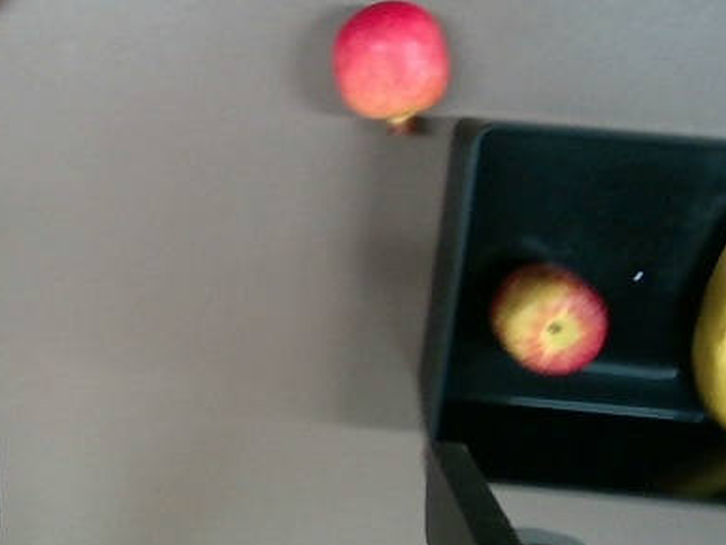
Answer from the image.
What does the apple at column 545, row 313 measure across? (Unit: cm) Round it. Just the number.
8
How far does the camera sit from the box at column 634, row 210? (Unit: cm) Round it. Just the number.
54
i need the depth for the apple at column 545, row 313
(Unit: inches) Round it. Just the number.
19
